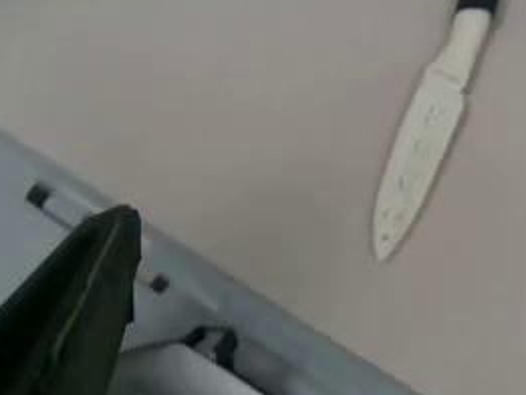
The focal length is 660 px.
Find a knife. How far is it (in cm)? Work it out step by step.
Position in the image: (434, 113)
Endpoints: (416, 92), (462, 111)
Size in pixels = √((462 - 416)² + (111 - 92)²) = 50 px
Real size ≈ 2.6 cm
Depth = focal length · real size / size in pixels = 660 · 2.6 / 50 = 34.3 cm
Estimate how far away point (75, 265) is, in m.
0.10
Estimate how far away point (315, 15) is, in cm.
36.6
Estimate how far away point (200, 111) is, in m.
0.35
